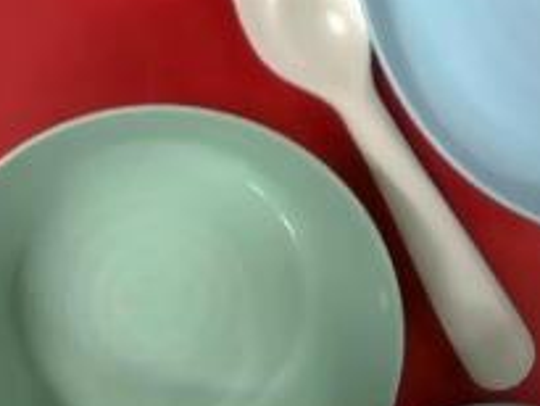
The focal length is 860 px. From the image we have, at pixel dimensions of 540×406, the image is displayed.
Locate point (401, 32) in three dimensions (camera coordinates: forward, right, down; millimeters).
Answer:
(241, 37, -48)

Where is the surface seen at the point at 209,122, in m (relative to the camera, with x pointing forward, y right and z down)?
(0.203, -0.015, -0.019)

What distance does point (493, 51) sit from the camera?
248mm

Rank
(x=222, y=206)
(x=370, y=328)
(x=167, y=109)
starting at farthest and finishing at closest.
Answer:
(x=222, y=206) > (x=370, y=328) > (x=167, y=109)

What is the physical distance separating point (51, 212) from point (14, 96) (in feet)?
0.111

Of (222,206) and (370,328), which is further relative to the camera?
(222,206)

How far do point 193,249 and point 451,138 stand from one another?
0.263 ft

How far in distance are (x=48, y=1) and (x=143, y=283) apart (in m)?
0.084

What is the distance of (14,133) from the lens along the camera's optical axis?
9.39 inches

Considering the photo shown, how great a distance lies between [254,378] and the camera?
0.843ft

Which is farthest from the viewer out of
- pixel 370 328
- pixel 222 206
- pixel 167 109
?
pixel 222 206

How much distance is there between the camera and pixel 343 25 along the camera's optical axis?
230 mm

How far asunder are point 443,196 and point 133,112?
0.107m

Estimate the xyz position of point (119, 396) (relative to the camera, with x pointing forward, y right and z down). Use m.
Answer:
(0.253, -0.045, 0.057)

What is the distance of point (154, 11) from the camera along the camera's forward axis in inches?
9.32

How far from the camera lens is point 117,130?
8.26 inches

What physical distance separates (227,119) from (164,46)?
1.99 inches

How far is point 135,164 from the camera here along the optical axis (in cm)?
24.0

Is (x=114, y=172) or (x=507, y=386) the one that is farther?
(x=507, y=386)

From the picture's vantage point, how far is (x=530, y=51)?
25.0 centimetres

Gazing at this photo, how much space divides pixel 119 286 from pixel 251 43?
0.079m

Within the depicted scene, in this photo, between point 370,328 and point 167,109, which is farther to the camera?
point 370,328

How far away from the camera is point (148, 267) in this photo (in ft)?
0.812
